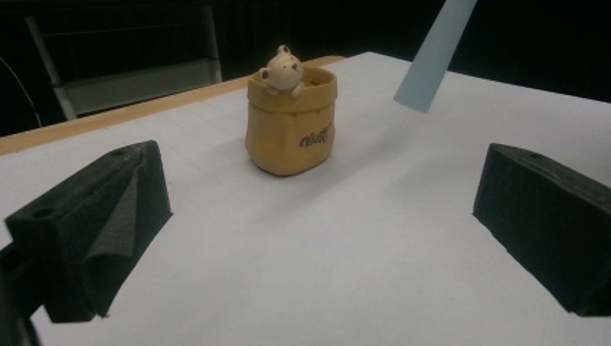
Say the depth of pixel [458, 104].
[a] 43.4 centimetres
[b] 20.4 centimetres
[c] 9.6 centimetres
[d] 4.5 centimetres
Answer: a
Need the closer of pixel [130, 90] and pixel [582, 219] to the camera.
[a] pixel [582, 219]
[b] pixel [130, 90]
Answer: a
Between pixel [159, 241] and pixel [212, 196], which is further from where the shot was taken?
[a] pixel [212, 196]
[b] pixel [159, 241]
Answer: a
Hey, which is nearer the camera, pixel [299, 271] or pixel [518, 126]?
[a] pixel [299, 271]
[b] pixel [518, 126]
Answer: a
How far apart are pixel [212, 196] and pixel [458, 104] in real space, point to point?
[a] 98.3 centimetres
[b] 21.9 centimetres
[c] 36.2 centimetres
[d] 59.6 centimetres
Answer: c
